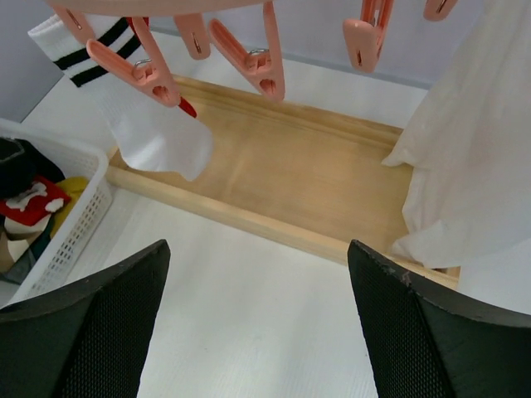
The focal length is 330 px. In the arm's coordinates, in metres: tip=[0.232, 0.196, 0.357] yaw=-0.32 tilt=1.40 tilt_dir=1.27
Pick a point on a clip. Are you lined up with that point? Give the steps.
Clip: at (363, 33)
Where the gripper would land, going straight down: (280, 340)
Gap right in the picture ≈ 0.055 m
Gap up in the picture ≈ 0.094 m
Picture right, in the arm's axes = (cos(yaw), sin(yaw)) = (cos(-0.32), sin(-0.32)) = (0.949, -0.315)
Picture up, in the arm's axes = (-sin(yaw), cos(yaw)) = (0.315, 0.949)
Move = gap right * picture right + gap up * picture up = 0.055 * (0.949, -0.315) + 0.094 * (0.315, 0.949) = (0.082, 0.072) m
New position = tip + move = (0.232, 0.196) + (0.082, 0.072) = (0.314, 0.268) m
Length of the move = sqrt(0.082^2 + 0.072^2) = 0.109 m
Lined up (within 0.02 m)? 0.109 >= 0.02, so no
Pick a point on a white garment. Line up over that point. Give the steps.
White garment: at (465, 140)
Where the gripper would land, going straight down: (280, 340)
Gap right in the picture ≈ 0.223 m
Gap up in the picture ≈ 0.189 m
Picture right, in the arm's axes = (cos(yaw), sin(yaw)) = (cos(-0.32), sin(-0.32)) = (0.949, -0.315)
Picture up, in the arm's axes = (-sin(yaw), cos(yaw)) = (0.315, 0.949)
Move = gap right * picture right + gap up * picture up = 0.223 * (0.949, -0.315) + 0.189 * (0.315, 0.949) = (0.271, 0.109) m
New position = tip + move = (0.232, 0.196) + (0.271, 0.109) = (0.503, 0.305) m
Length of the move = sqrt(0.271^2 + 0.109^2) = 0.292 m
Lined up before moving (within 0.02 m)? 0.292 >= 0.02, so no
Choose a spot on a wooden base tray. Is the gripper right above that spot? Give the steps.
Wooden base tray: at (295, 177)
Where the gripper would land, going straight down: (280, 340)
Gap right in the picture ≈ 0.031 m
Gap up in the picture ≈ 0.255 m
Picture right, in the arm's axes = (cos(yaw), sin(yaw)) = (cos(-0.32), sin(-0.32)) = (0.949, -0.315)
Picture up, in the arm's axes = (-sin(yaw), cos(yaw)) = (0.315, 0.949)
Move = gap right * picture right + gap up * picture up = 0.031 * (0.949, -0.315) + 0.255 * (0.315, 0.949) = (0.110, 0.232) m
New position = tip + move = (0.232, 0.196) + (0.110, 0.232) = (0.342, 0.428) m
Length of the move = sqrt(0.110^2 + 0.232^2) = 0.257 m
Lined up (within 0.02 m)? 0.257 >= 0.02, so no
